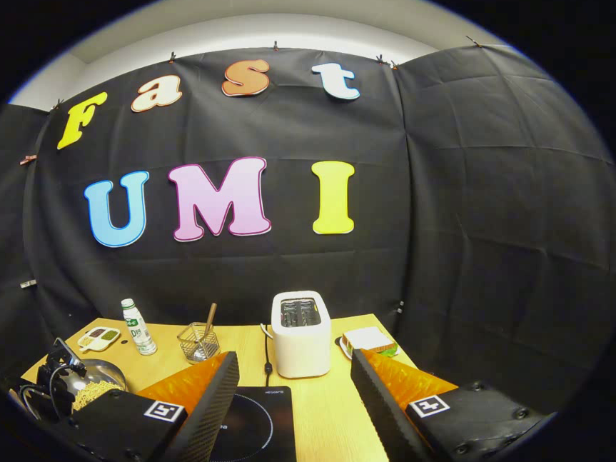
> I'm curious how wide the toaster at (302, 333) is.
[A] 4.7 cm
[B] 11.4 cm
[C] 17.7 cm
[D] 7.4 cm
[B]
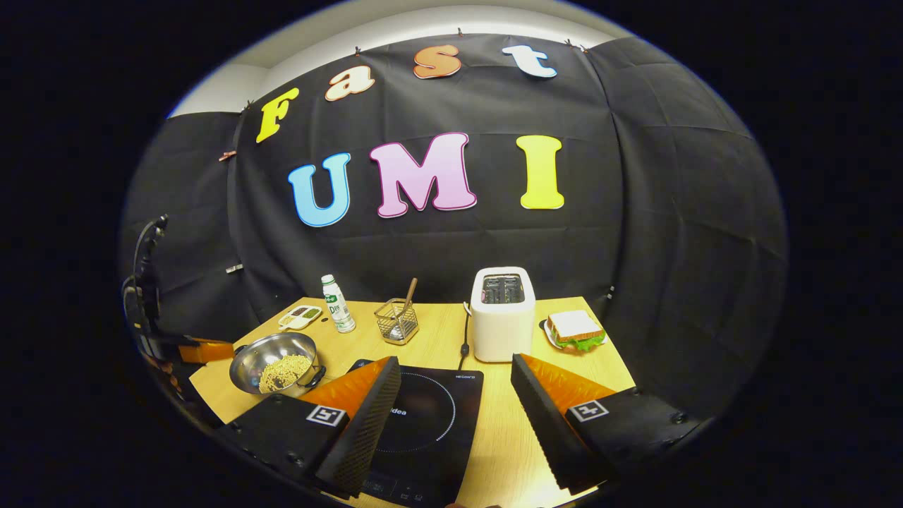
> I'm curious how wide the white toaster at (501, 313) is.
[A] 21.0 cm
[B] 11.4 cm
[B]
